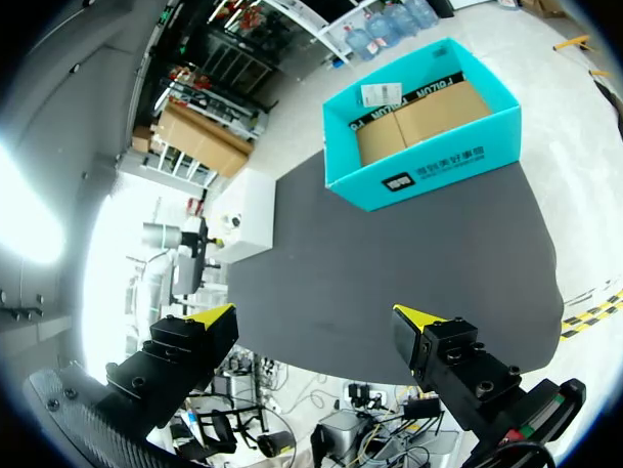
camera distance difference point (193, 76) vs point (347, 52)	1.4 feet
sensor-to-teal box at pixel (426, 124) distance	1.4 feet
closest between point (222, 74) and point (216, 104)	point (216, 104)
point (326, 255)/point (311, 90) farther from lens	point (311, 90)
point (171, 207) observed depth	13.6 feet
